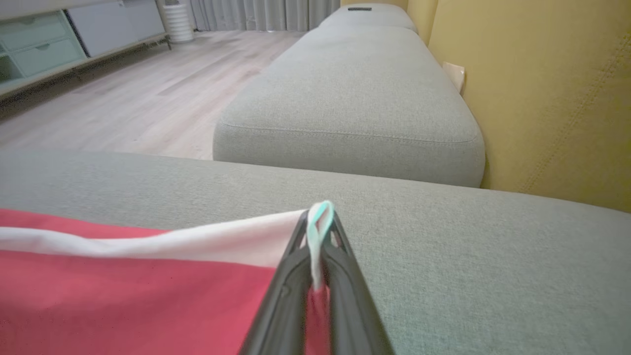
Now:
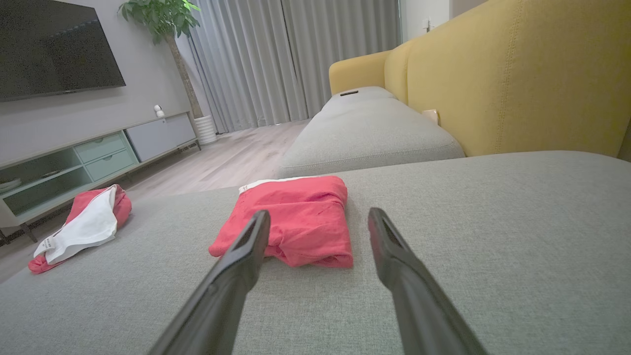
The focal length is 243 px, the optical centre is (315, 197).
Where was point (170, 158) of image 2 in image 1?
[133, 54]
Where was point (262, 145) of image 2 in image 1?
[243, 57]
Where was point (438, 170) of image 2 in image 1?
[446, 245]
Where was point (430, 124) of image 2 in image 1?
[450, 92]
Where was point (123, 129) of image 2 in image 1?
[63, 9]
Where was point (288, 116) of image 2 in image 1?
[284, 22]
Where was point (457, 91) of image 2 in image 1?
[508, 53]
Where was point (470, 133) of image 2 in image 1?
[505, 130]
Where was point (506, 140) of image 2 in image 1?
[557, 164]
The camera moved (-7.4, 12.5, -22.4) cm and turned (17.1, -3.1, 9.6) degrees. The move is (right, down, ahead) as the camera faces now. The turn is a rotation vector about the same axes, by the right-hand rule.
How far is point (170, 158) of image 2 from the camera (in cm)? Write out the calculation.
Same point in image 1: (133, 54)
Lens distortion: too large to triangulate
Depth by eye: about 303.0 cm
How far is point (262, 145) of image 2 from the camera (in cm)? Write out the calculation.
Same point in image 1: (243, 57)
Lens distortion: small
Without the rotation = (243, 57) rotated by (-17.1, 3.1, -9.6) degrees = (250, 153)
Disparity in x = 250 - 262 = -12 px
Pixels from centre = 250 - 315 = -65 px
Depth = (focal length * move right - pixels from centre * move ahead) / disparity = (243 * (-7.4) - (-65) * (-22.4)) / (-12) = (-1798.2 - 1456) / (-12) = -3254.2 / (-12) = 271.2 cm
